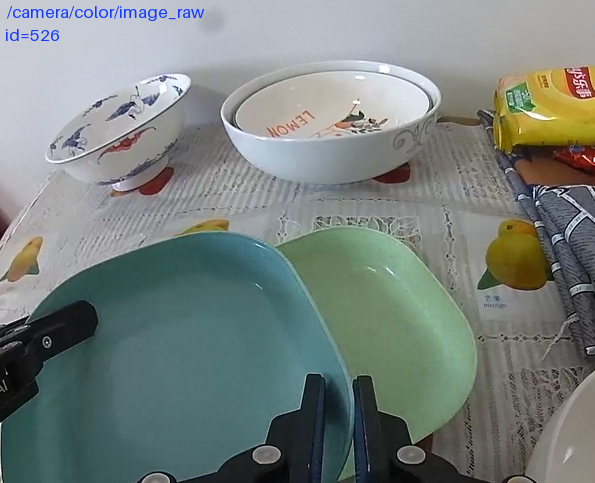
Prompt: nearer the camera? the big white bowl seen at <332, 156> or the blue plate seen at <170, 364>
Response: Pretty sure it's the blue plate.

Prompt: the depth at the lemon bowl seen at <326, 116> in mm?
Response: Looks like 376 mm.

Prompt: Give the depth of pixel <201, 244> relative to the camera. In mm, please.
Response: 174 mm or so.

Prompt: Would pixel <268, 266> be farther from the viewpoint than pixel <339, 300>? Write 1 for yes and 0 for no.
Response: 0

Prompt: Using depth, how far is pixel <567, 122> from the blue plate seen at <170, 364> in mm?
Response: About 362 mm apart.

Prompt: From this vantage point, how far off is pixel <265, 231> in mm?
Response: Somewhere near 271 mm.

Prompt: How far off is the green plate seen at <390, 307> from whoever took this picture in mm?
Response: Close to 216 mm.

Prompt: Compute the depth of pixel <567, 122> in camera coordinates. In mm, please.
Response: The camera is 246 mm from pixel <567, 122>.

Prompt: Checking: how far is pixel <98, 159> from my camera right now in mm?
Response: Around 294 mm.

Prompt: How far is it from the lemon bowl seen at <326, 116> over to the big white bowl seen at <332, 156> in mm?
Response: Straight line: 147 mm.

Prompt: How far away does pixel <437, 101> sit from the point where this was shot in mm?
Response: 269 mm.

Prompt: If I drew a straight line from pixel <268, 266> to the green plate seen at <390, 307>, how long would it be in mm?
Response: roughly 94 mm

